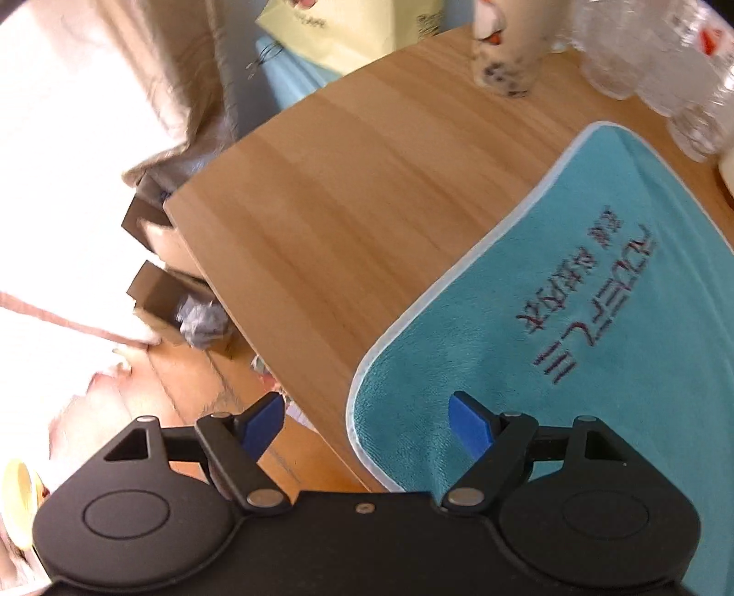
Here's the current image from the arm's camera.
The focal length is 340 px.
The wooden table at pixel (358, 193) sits 21.8 centimeters from the camera.
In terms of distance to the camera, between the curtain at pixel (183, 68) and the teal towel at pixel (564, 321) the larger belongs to the curtain.
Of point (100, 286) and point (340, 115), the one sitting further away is point (100, 286).
